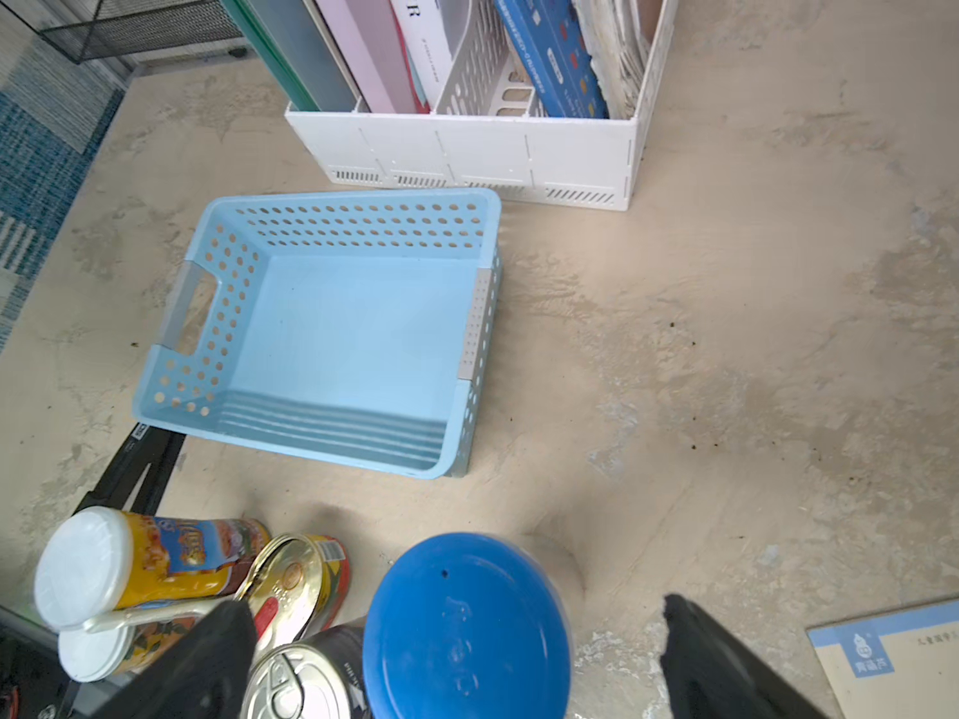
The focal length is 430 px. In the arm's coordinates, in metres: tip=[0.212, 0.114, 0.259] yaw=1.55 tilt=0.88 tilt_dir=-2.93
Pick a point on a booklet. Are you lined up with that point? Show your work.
Booklet: pixel (947, 674)
Where the gripper would land if it went straight down: (496, 612)
Error right in the picture ~ 0.221 m
Error up in the picture ~ -0.038 m
Picture right, in the arm's axes = (cos(yaw), sin(yaw)) = (cos(1.55), sin(1.55)) = (0.021, 1.000)
Picture up, in the arm's axes = (-sin(yaw), cos(yaw)) = (-1.000, 0.021)
Move = error right * picture right + error up * picture up = 0.221 * (0.021, 1.000) + (-0.038) * (-1.000, 0.021) = (0.043, 0.220) m
Target = tip + move = (0.212, 0.114) + (0.043, 0.220) = (0.255, 0.334) m
Length of the move = sqrt(0.043**2 + 0.220**2) = 0.224 m
Lined up (within 0.02 m)? 0.224 >= 0.02, so no
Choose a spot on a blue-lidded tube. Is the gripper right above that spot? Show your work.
Blue-lidded tube: pixel (466, 649)
Where the gripper would land if it went straight down: (496, 612)
Error right in the picture ~ -0.010 m
Error up in the picture ~ -0.010 m
Picture right, in the arm's axes = (cos(yaw), sin(yaw)) = (cos(1.55), sin(1.55)) = (0.021, 1.000)
Picture up, in the arm's axes = (-sin(yaw), cos(yaw)) = (-1.000, 0.021)
Move = error right * picture right + error up * picture up = -0.010 * (0.021, 1.000) + (-0.010) * (-1.000, 0.021) = (0.010, -0.010) m
Target = tip + move = (0.212, 0.114) + (0.010, -0.010) = (0.222, 0.104) m
Length of the move = sqrt(0.010**2 + (-0.010)**2) = 0.014 m
Lined up (within 0.02 m)? 0.014 < 0.02, so yes
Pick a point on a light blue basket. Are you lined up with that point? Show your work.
Light blue basket: pixel (353, 335)
Where the gripper would land if it went straight down: (496, 612)
Error right in the picture ~ -0.175 m
Error up in the picture ~ 0.213 m
Picture right, in the arm's axes = (cos(yaw), sin(yaw)) = (cos(1.55), sin(1.55)) = (0.021, 1.000)
Picture up, in the arm's axes = (-sin(yaw), cos(yaw)) = (-1.000, 0.021)
Move = error right * picture right + error up * picture up = -0.175 * (0.021, 1.000) + 0.213 * (-1.000, 0.021) = (-0.217, -0.171) m
Target = tip + move = (0.212, 0.114) + (-0.217, -0.171) = (-0.005, -0.057) m
Length of the move = sqrt((-0.217)**2 + (-0.171)**2) = 0.276 m
Lined up (within 0.02 m)? 0.276 >= 0.02, so no
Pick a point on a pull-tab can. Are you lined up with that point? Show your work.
Pull-tab can: pixel (299, 709)
Where the gripper would land if it went straight down: (496, 612)
Error right in the picture ~ -0.130 m
Error up in the picture ~ -0.056 m
Picture right, in the arm's axes = (cos(yaw), sin(yaw)) = (cos(1.55), sin(1.55)) = (0.021, 1.000)
Picture up, in the arm's axes = (-sin(yaw), cos(yaw)) = (-1.000, 0.021)
Move = error right * picture right + error up * picture up = -0.130 * (0.021, 1.000) + (-0.056) * (-1.000, 0.021) = (0.053, -0.131) m
Target = tip + move = (0.212, 0.114) + (0.053, -0.131) = (0.265, -0.017) m
Length of the move = sqrt(0.053**2 + (-0.131)**2) = 0.141 m
Lined up (within 0.02 m)? 0.141 >= 0.02, so no
